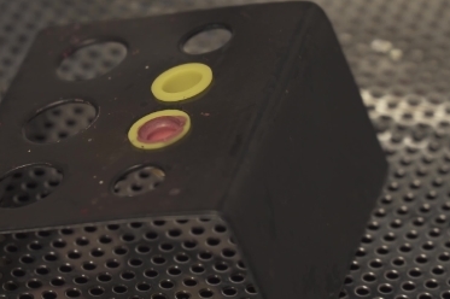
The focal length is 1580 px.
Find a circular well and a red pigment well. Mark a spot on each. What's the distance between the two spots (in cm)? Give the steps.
Circular well: at (25, 185), depth ≈ 37.3 cm
Red pigment well: at (161, 129), depth ≈ 32.6 cm
Difference across the image ≈ 3.4 cm
Depth difference = 37.3 - 32.6 = 4.7 cm
Total distance = sqrt(difference across the image^2 + depth difference^2) = sqrt(3.4^2 + 4.7^2) = 5.8 cm
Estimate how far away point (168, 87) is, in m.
0.343
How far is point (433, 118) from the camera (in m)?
0.395
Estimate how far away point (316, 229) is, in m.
0.325
